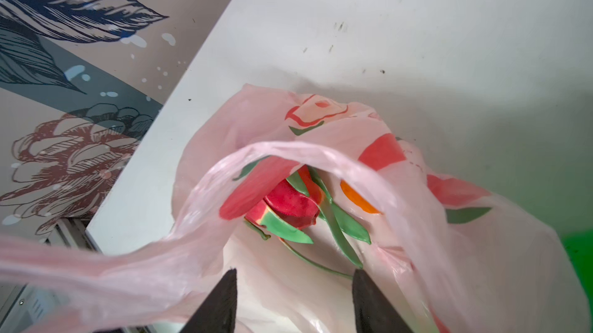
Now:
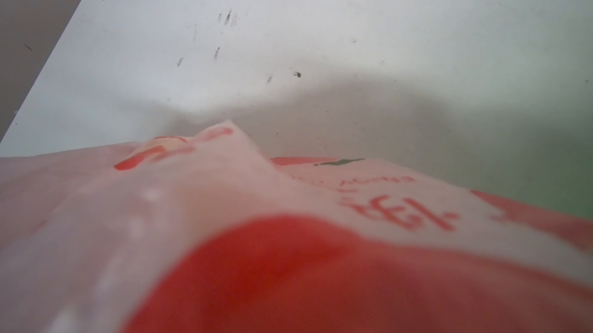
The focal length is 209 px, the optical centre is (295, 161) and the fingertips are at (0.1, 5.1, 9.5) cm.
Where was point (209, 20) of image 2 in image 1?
[328, 25]
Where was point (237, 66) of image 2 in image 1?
[343, 59]
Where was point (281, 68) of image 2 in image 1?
[371, 66]
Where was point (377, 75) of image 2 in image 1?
[432, 81]
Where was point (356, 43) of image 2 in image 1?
[422, 59]
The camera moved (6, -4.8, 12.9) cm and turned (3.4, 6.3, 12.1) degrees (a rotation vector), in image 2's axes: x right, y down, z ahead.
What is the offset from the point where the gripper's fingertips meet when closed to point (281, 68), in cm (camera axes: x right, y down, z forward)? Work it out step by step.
In image 1: (371, 66)
Lens distortion: small, but non-square pixels can throw off triangulation
Depth by eye ~ 17.4 cm
Right of the camera ~ -1.2 cm
Down from the camera ~ -7.2 cm
Offset = (right, down, depth) - fingertips = (-1.2, -7.2, 17.4) - (0.1, 5.1, 9.5) = (-1.3, -12.3, 7.9) cm
Between the fingers? no
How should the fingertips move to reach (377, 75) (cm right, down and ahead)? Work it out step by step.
In image 1: (432, 81)
Lens distortion: small
With the camera's turn undone = (432, 81) rotated by (-3.4, -6.3, -12.1) degrees = (382, 77)
Shift in x = 382 - 377 = 5 px, too small to triangulate
Depth by eye ~ 15.4 cm
Right of the camera ~ 6.0 cm
Down from the camera ~ -5.9 cm
Offset = (right, down, depth) - fingertips = (6.0, -5.9, 15.4) - (0.1, 5.1, 9.5) = (5.9, -11.0, 5.9) cm
Between the fingers? no
